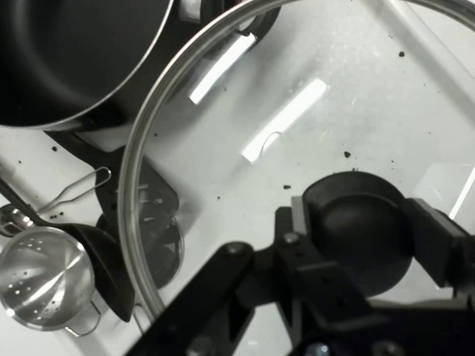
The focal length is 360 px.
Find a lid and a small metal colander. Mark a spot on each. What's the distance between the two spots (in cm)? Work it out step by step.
Lid: pixel (397, 90), depth: about 32.7 cm
Small metal colander: pixel (45, 275), depth: about 33.7 cm
Offset in the image plane: about 36.5 cm
Depth offset = 33.7 - 32.7 = 1.0 cm
Straight-line distance = sqrt(offset in the image plane^2 + depth offset^2) = sqrt(36.5^2 + 1.0^2) = 36.5 cm
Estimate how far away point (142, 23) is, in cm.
35.3
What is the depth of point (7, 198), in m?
0.380
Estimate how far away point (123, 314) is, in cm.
34.1
